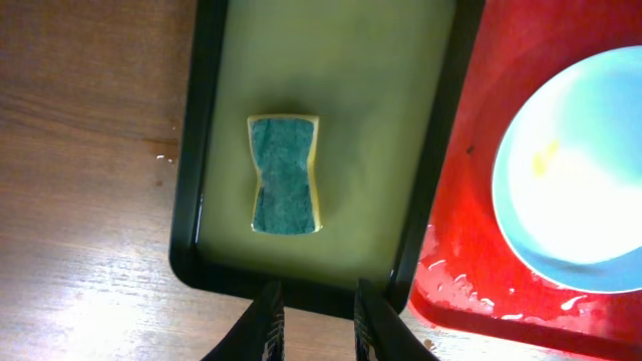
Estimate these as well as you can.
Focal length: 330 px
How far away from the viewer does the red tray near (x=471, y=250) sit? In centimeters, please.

I'd estimate 27.7 cm.

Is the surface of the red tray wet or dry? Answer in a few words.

Wet, with shiny droplets

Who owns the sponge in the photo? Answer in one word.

Unknown

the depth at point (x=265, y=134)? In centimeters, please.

23.9 cm from the camera.

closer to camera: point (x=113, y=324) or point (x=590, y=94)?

Looks like point (x=590, y=94).

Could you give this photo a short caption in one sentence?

A dark gripper reaches toward a black-rimmed tray holding a sponge, next to a red tray with a pale round dish.

